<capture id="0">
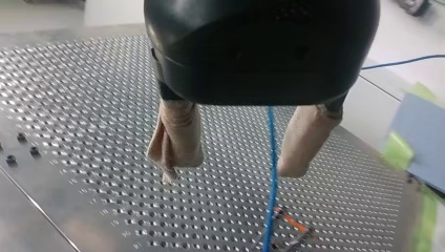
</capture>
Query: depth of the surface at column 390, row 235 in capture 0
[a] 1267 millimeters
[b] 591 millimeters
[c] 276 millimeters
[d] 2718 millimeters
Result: b
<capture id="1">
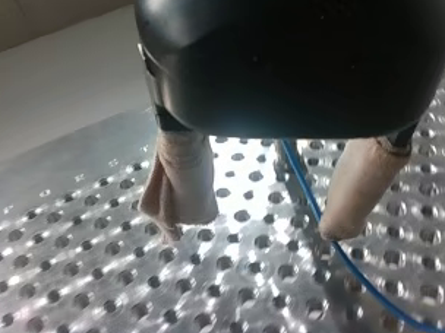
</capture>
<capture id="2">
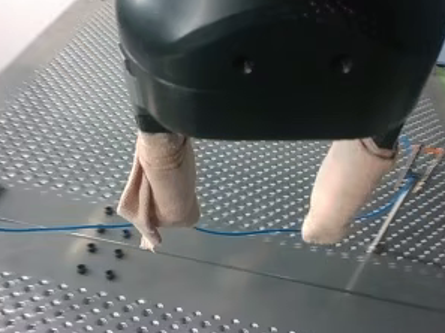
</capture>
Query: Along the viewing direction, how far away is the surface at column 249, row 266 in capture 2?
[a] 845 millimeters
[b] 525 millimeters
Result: b
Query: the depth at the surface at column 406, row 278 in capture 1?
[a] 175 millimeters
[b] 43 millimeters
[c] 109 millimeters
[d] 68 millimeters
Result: a
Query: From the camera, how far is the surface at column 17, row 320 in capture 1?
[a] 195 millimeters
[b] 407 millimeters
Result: a
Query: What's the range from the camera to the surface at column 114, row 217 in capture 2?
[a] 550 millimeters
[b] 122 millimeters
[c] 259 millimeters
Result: a
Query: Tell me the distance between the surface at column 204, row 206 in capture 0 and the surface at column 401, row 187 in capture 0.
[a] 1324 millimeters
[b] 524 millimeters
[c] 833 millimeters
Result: b
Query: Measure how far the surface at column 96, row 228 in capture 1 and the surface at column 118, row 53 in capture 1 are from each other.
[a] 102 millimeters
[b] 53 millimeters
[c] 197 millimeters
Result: c
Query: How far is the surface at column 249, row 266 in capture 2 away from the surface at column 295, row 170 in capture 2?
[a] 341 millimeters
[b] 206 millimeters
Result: b
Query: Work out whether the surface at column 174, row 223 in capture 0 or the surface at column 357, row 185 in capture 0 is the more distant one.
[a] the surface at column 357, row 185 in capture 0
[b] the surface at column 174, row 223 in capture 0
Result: a
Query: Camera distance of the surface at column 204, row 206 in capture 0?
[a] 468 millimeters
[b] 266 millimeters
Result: a
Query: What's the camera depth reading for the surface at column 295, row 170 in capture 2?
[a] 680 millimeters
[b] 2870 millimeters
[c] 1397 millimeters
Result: a
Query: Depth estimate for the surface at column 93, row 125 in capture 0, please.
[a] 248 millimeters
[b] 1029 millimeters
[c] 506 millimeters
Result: c
